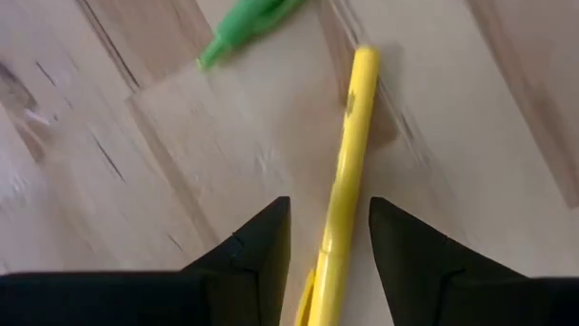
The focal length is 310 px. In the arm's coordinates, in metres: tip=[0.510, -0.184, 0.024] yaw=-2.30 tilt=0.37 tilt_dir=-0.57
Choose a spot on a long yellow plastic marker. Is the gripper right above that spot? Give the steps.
Long yellow plastic marker: pixel (340, 176)
Where the gripper would land: (335, 212)
Error right in the picture ≈ 0.002 m
Error up in the picture ≈ 0.013 m
Picture right, in the arm's axes = (cos(yaw), sin(yaw)) = (cos(-2.30), sin(-2.30)) = (-0.666, -0.746)
Picture up, in the arm's axes = (-sin(yaw), cos(yaw)) = (0.746, -0.666)
Move = error right × picture right + error up × picture up = 0.002 × (-0.666, -0.746) + 0.013 × (0.746, -0.666) = (0.008, -0.010) m
New position = tip + move = (0.510, -0.184) + (0.008, -0.010) = (0.518, -0.194) m
Length of the move = √(0.008² + (-0.010)²) = 0.013 m
Lined up (within 0.02 m)? 0.013 < 0.02, so yes
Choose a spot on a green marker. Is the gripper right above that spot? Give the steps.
Green marker: pixel (254, 16)
Where the gripper would land: (335, 212)
Error right in the picture ≈ -0.029 m
Error up in the picture ≈ 0.071 m
Picture right, in the arm's axes = (cos(yaw), sin(yaw)) = (cos(-2.30), sin(-2.30)) = (-0.666, -0.746)
Picture up, in the arm's axes = (-sin(yaw), cos(yaw)) = (0.746, -0.666)
Move = error right × picture right + error up × picture up = -0.029 × (-0.666, -0.746) + 0.071 × (0.746, -0.666) = (0.072, -0.026) m
New position = tip + move = (0.510, -0.184) + (0.072, -0.026) = (0.582, -0.210) m
Length of the move = √(0.072² + (-0.026)²) = 0.077 m
Lined up (within 0.02 m)? 0.077 ≥ 0.02, so no
